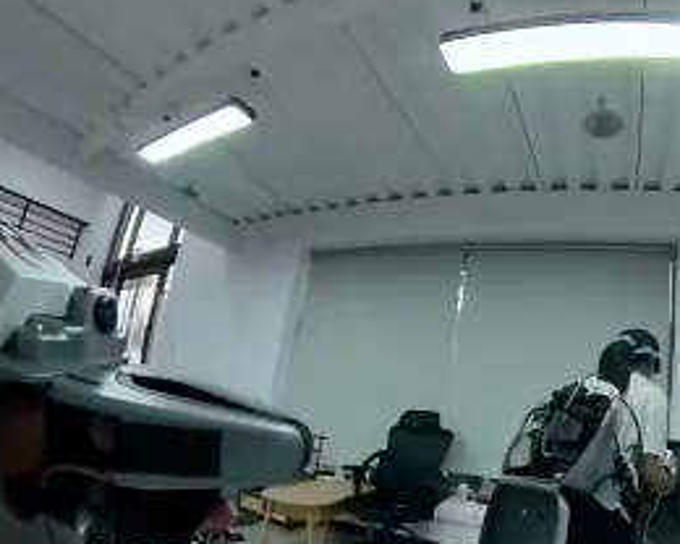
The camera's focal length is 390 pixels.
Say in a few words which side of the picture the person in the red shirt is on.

The shirt is white; right side.

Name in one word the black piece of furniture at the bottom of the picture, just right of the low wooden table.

Chair

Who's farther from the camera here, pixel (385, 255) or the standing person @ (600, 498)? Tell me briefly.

My answer is pixel (385, 255).

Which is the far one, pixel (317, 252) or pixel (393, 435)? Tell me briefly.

Pixel (317, 252) is more distant.

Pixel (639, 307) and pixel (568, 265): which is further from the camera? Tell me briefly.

Pixel (568, 265) is the farther one.

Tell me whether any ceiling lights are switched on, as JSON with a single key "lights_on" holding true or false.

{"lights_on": true}

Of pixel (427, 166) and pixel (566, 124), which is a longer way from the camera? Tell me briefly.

Pixel (427, 166) is the farther one.

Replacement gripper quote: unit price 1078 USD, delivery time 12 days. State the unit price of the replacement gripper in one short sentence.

The unit price is 1078 USD.

